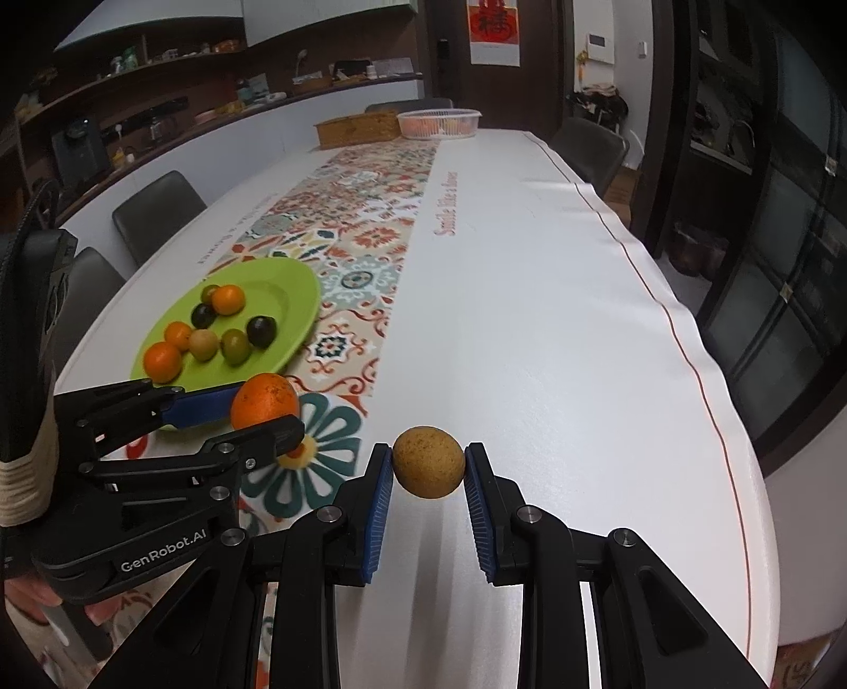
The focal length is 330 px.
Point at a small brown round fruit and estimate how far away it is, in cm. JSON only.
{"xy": [427, 455], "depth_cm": 10.7}
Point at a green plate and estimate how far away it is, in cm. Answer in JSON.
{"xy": [280, 288], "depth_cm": 29.4}
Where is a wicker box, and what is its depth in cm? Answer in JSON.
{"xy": [366, 127], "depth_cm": 80.1}
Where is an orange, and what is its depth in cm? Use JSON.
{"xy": [266, 398], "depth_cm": 14.8}
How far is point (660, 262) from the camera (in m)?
1.600
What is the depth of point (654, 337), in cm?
23.7
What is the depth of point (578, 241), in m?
0.343
